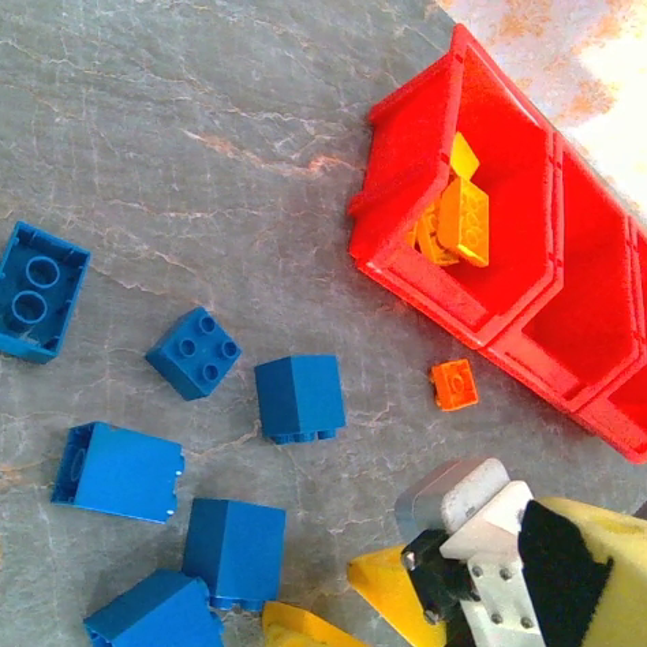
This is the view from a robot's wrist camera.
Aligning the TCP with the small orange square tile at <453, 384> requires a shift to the right.
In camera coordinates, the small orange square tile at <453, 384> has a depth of 37.1 centimeters.
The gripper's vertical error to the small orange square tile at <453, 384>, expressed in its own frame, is 12.4 centimeters down.
